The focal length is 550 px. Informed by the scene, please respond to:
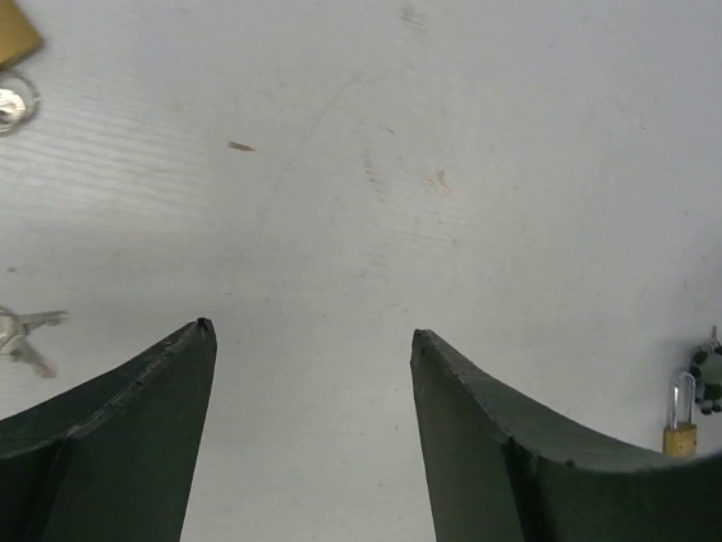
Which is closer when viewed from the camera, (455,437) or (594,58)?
(455,437)

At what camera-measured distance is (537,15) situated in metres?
0.366

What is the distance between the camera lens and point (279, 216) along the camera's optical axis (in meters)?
0.300

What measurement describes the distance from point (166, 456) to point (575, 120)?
0.365m

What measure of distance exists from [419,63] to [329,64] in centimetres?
5.9

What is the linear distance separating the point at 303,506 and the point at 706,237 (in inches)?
15.21

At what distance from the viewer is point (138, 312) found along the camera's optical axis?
271 mm

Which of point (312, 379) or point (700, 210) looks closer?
point (312, 379)

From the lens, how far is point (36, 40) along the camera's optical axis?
9.07 inches

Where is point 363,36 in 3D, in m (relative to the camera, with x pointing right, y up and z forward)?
(0.001, 0.132, 0.312)

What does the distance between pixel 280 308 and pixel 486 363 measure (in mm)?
152

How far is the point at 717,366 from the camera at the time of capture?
18.37 inches

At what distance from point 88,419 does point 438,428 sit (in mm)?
66

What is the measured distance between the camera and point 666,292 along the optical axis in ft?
1.484

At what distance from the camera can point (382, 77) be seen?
1.049 ft

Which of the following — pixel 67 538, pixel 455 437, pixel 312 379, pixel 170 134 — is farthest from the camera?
pixel 312 379

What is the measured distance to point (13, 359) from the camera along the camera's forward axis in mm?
247

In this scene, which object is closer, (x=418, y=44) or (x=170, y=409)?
(x=170, y=409)

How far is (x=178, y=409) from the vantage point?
0.117 meters

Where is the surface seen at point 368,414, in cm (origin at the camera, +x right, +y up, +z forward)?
(0.4, -8.8, 33.9)

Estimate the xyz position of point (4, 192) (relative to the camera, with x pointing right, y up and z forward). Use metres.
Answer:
(-0.161, 0.035, 0.239)

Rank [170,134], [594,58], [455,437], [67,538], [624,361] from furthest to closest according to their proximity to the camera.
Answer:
[624,361]
[594,58]
[170,134]
[455,437]
[67,538]

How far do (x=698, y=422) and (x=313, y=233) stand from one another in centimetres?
39.6
